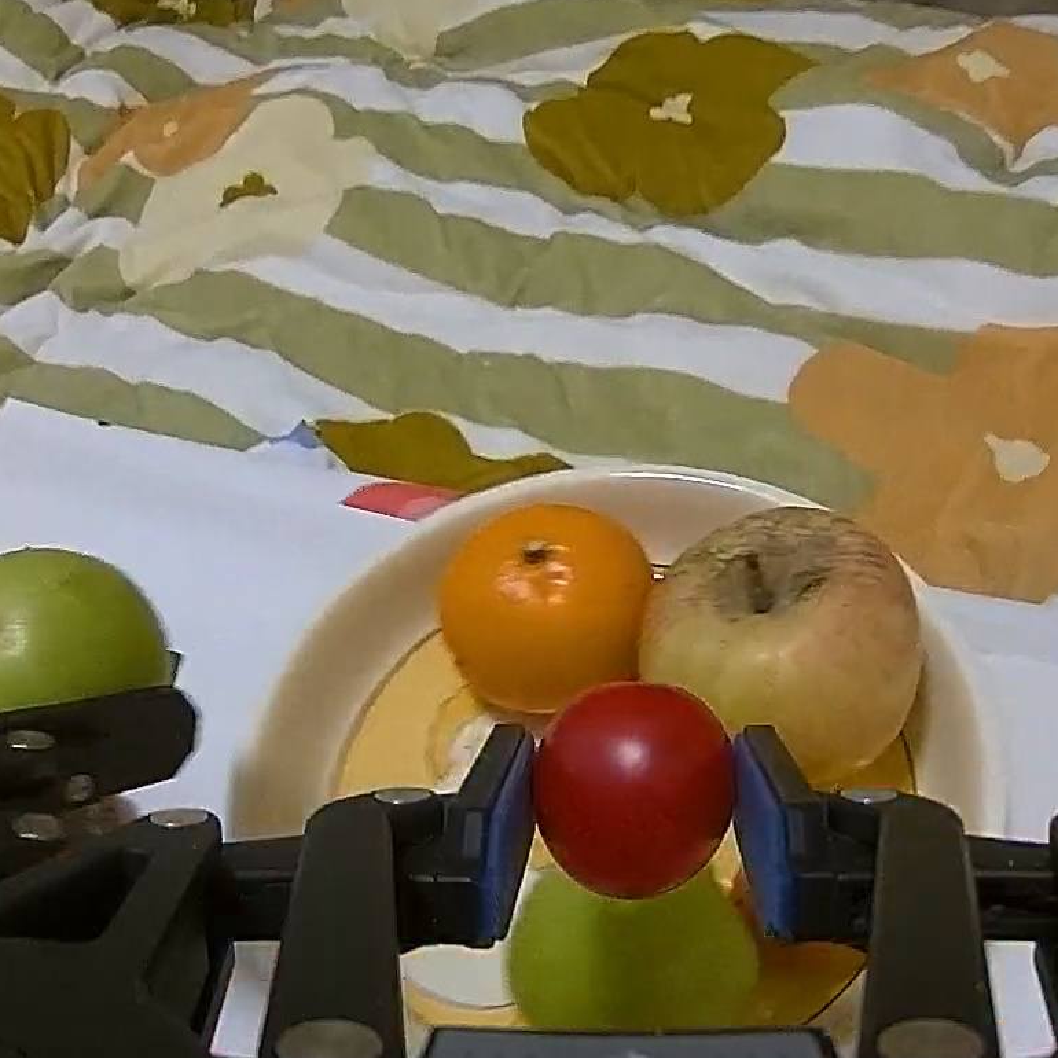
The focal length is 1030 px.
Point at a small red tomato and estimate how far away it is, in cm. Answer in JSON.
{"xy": [635, 807], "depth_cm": 12.7}
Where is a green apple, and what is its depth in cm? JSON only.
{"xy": [632, 955], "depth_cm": 19.7}
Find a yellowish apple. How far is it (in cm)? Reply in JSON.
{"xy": [790, 625], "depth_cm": 23.0}
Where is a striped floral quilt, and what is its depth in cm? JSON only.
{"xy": [612, 213], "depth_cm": 82.0}
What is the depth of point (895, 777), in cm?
26.2
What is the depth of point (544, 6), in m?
1.02
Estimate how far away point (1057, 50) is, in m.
0.93
